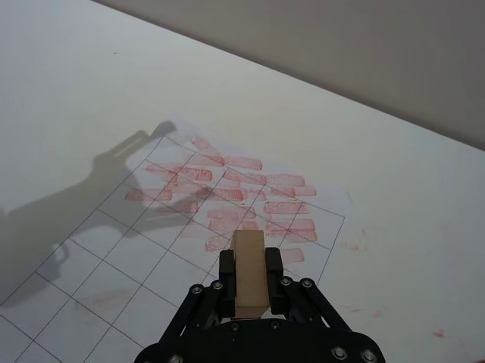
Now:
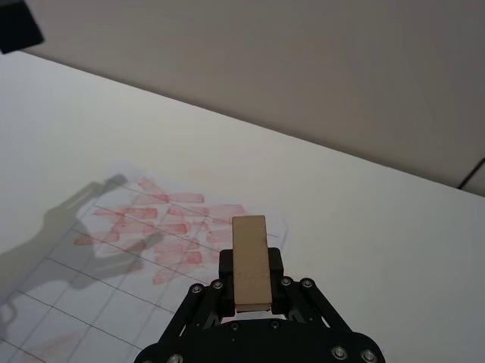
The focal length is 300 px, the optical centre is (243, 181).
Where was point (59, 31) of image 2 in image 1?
out of view
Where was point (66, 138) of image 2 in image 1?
[118, 87]
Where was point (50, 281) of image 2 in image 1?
[101, 234]
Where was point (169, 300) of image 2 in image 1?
hidden
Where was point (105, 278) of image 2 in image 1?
[156, 238]
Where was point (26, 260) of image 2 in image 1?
[77, 209]
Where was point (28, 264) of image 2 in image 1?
[79, 214]
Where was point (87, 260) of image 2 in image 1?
[138, 217]
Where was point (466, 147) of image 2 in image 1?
out of view
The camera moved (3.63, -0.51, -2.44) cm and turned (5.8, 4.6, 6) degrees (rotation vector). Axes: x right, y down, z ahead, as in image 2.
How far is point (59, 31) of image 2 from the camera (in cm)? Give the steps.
Same point in image 1: out of view, so can't triangulate
Estimated depth: about 44.8 cm
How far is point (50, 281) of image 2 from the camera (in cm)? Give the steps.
Same point in image 1: (101, 234)
Lens distortion: small
Without the rotation = (101, 234) rotated by (-5.8, -4.6, -6) degrees = (75, 286)
Shift in x = 75 - 50 = 25 px
Pixels from centre = 75 - 243 = -168 px
Depth = (focal length * move right - pixels from centre * move ahead) / shift = (300 * 3.63 - (-168) * (-2.44)) / 25 = (1089 - 409.92) / 25 = 679.08 / 25 = 27.2 cm
